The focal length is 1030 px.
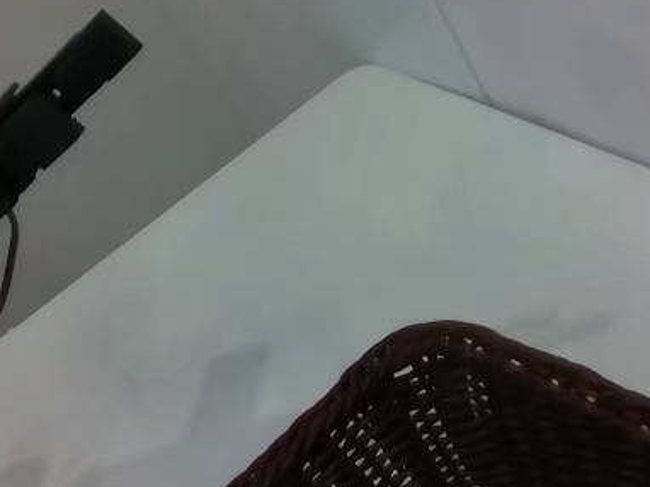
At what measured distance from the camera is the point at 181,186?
1.22m

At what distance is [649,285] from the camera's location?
49.8 centimetres

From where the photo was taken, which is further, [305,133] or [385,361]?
[305,133]

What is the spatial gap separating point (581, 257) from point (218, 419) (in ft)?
0.74

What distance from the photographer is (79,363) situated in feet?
2.38

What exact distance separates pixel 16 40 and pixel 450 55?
0.56 m

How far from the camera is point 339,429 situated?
15.72 inches

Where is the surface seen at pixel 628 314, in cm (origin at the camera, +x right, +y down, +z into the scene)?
(14.5, 3.4, 49.2)

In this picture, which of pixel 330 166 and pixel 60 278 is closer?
pixel 330 166

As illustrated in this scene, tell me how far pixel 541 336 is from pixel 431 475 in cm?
11.3

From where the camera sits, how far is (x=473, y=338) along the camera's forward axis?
1.268 feet

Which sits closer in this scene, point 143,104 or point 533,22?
point 533,22

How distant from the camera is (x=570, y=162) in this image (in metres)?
0.59

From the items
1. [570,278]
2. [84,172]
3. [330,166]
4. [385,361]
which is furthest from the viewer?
[84,172]

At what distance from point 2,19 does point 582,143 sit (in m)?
0.67

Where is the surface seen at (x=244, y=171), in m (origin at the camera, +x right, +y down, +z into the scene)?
(-0.064, -0.057, 0.812)

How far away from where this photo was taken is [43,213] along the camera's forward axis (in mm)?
1136

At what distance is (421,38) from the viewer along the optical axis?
2.254 ft

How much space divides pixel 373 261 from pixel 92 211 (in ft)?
2.01

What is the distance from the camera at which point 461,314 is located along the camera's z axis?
0.56 meters

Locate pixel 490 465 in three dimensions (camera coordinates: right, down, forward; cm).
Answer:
(6.8, 9.1, 42.6)

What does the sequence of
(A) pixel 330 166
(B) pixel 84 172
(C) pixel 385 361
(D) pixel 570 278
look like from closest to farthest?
(C) pixel 385 361
(D) pixel 570 278
(A) pixel 330 166
(B) pixel 84 172

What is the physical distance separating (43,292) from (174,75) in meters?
0.28
